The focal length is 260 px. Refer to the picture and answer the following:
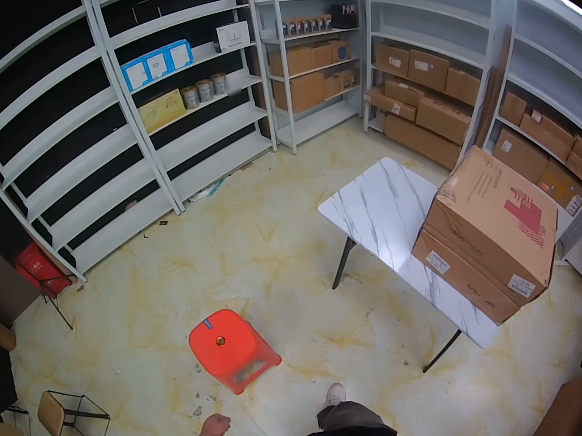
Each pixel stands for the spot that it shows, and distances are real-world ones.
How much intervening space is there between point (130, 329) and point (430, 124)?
3.245 m

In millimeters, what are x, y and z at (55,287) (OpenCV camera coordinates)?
(-2162, 641, 1591)

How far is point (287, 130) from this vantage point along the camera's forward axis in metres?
2.652

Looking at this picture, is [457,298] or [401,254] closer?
[457,298]

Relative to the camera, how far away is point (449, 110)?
2.023m

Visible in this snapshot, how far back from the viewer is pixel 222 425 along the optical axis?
22.33 inches

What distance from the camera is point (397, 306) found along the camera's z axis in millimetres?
1600

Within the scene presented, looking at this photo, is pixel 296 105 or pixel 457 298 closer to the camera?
pixel 457 298

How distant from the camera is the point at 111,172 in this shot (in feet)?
5.707

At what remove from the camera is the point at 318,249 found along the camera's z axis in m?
1.977

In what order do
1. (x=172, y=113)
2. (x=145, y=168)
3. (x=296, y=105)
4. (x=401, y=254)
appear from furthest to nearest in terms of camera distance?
(x=296, y=105) > (x=145, y=168) > (x=172, y=113) > (x=401, y=254)

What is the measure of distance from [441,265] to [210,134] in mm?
2142

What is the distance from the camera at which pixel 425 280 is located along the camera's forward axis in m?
0.939

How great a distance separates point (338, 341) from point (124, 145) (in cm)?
208.3

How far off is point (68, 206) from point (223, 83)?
1.685 metres

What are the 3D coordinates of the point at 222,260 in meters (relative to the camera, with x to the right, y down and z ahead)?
(-0.512, 0.323, 1.897)

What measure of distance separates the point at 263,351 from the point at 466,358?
1325 mm

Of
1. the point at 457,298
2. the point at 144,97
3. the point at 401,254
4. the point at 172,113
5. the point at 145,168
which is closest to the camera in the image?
the point at 457,298

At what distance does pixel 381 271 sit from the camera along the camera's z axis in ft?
5.846

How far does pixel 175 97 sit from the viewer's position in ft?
5.488

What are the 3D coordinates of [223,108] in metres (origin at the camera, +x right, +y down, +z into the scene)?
(-0.613, -1.016, 2.184)

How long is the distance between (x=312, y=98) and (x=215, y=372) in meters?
2.513

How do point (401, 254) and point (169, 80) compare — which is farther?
point (169, 80)
